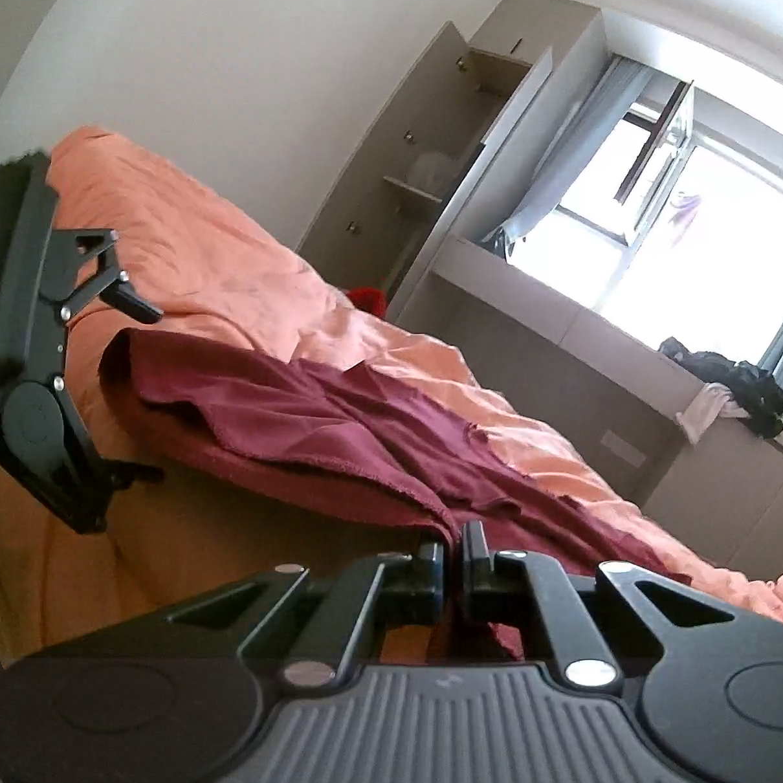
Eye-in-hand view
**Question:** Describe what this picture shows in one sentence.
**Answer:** A black robot gripper holds the edge of a dark red cloth lying on an orange-covered bed, with another gripper at the left and an open wardrobe and a bright window behind.

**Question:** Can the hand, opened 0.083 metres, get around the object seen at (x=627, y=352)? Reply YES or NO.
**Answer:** NO

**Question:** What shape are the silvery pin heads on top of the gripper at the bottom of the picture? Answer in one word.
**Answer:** Round

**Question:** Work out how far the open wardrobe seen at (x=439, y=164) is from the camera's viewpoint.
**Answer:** The depth is 2.28 metres.

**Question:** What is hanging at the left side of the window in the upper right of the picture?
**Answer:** It is a grey curtain.

